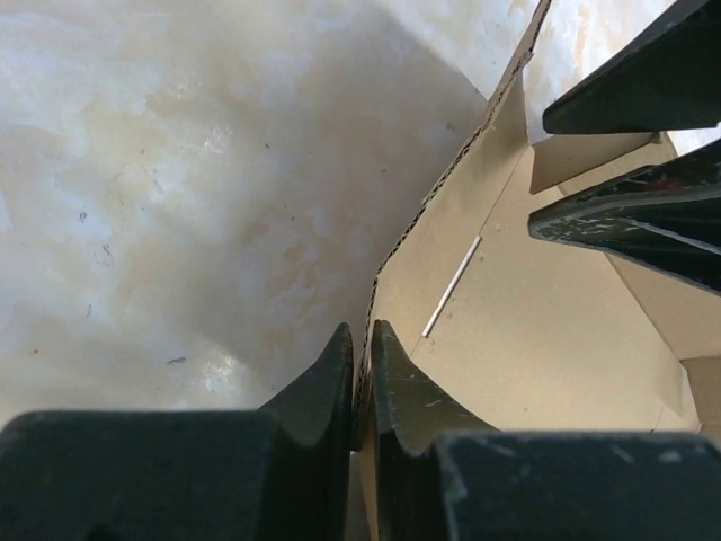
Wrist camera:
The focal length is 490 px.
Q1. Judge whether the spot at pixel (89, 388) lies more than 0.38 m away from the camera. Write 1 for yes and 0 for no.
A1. 0

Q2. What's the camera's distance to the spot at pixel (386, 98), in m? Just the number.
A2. 0.208

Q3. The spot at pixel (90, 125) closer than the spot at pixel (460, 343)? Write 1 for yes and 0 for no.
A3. 1

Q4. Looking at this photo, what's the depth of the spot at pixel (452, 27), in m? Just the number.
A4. 0.224

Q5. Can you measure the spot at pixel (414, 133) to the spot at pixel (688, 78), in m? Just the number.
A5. 0.104

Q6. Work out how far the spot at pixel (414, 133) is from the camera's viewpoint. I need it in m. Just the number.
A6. 0.218

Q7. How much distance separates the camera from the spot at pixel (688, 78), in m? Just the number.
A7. 0.164

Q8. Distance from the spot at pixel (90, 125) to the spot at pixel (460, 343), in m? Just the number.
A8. 0.181

